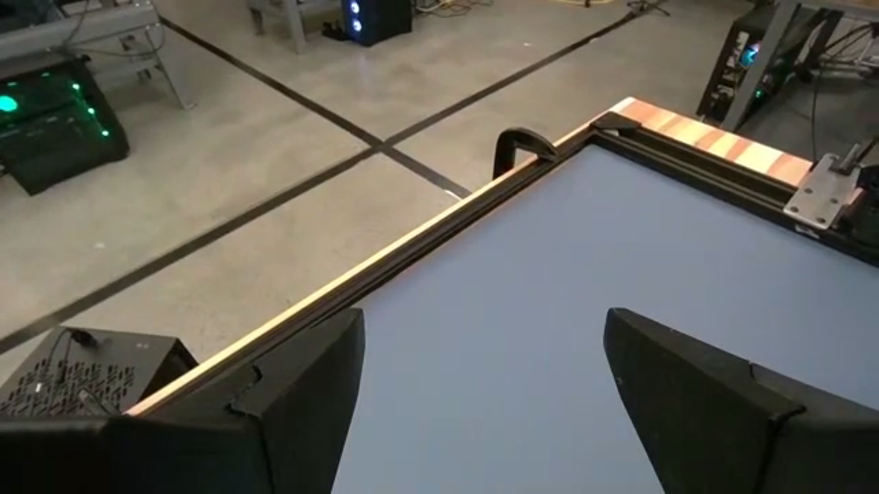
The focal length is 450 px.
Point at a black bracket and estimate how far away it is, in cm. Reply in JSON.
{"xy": [517, 137], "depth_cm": 65.6}
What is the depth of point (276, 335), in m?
0.455
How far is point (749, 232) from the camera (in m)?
0.577
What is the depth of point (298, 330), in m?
0.463
